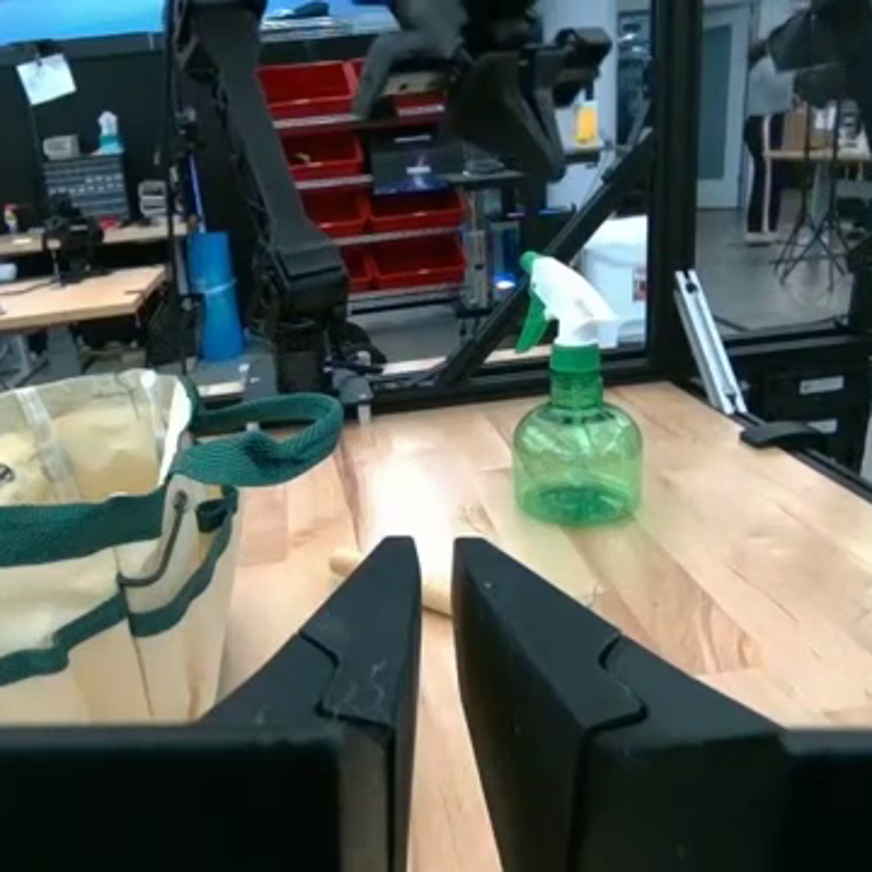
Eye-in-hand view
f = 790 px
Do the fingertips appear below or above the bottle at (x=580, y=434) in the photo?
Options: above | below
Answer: below
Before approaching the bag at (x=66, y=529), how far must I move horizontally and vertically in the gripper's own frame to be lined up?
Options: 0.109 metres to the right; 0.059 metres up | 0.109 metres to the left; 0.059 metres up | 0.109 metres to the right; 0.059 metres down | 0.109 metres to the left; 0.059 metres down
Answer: 0.109 metres to the left; 0.059 metres down
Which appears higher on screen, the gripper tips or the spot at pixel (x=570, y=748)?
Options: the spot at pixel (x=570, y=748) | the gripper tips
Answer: the gripper tips
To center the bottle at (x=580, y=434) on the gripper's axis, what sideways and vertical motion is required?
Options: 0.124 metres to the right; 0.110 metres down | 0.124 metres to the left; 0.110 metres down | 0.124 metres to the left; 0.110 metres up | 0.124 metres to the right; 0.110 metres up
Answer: 0.124 metres to the right; 0.110 metres down
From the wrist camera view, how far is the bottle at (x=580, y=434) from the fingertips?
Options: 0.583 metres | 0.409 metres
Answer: 0.409 metres
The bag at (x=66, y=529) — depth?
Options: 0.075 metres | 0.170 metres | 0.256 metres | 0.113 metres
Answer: 0.256 metres
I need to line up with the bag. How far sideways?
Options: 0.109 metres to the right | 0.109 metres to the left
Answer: 0.109 metres to the left
